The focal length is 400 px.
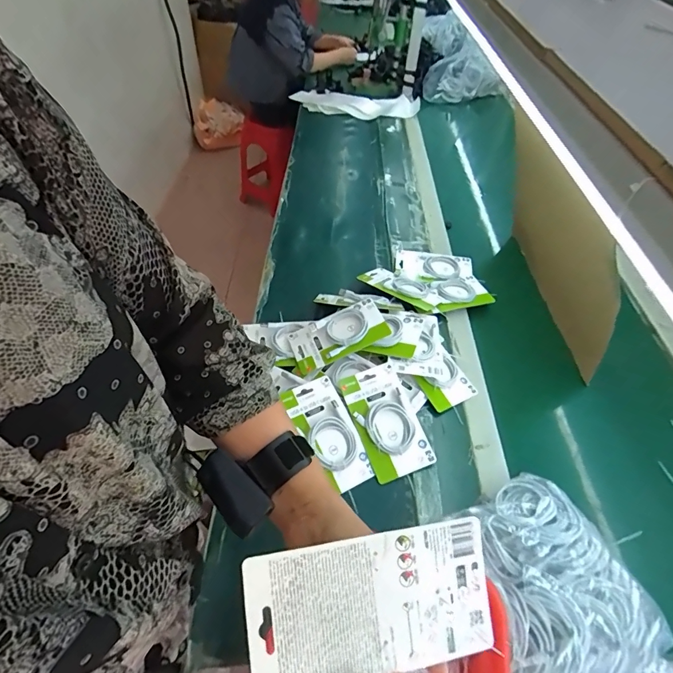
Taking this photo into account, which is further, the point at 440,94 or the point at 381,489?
the point at 440,94

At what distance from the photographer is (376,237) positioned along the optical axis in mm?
1056

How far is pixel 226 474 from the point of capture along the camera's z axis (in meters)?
0.33

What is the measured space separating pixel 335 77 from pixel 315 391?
164.1 cm

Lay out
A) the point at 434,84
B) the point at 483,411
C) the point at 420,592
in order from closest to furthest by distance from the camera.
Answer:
1. the point at 420,592
2. the point at 483,411
3. the point at 434,84

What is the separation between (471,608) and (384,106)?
165.0cm

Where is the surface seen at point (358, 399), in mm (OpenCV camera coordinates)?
(37, 107, 678)

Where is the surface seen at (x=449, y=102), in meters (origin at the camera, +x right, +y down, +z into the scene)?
(0.474, -0.983, 1.682)

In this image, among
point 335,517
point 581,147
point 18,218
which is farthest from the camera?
point 581,147

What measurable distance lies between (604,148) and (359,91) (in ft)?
4.66

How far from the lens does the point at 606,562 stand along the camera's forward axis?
1.643ft

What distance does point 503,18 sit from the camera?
77.8 cm

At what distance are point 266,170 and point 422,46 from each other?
3.575 ft

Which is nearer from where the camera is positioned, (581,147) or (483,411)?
(581,147)

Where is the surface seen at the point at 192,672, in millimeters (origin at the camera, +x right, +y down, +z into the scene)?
(-168, 393, 469)

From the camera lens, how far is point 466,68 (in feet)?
5.30

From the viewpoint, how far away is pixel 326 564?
290 millimetres

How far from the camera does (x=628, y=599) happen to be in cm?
47.6

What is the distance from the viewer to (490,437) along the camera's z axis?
68.2 centimetres

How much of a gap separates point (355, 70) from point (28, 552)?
2064 millimetres

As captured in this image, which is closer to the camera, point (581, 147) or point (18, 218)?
point (18, 218)

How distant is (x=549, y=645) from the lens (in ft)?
1.41

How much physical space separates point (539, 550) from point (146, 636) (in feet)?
1.53
